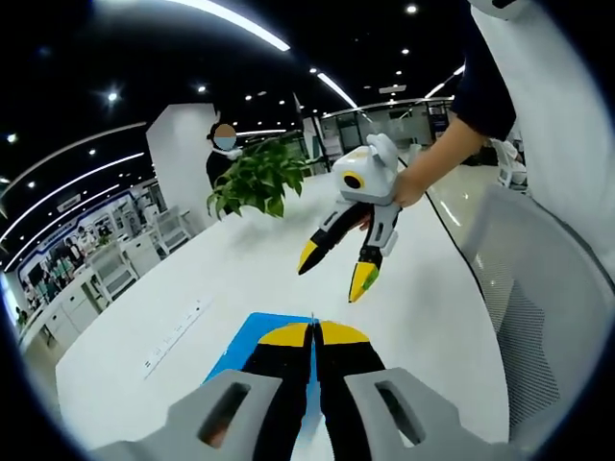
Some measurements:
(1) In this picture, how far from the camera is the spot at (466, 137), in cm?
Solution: 20.9 cm.
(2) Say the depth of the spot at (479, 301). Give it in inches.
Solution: 9.1 in.
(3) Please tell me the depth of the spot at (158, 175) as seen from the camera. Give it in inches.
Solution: 113.1 in.
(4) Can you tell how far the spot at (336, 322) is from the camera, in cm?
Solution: 30.5 cm.
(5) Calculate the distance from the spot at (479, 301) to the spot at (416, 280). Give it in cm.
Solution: 13.2 cm.
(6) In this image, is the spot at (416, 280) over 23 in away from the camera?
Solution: No.
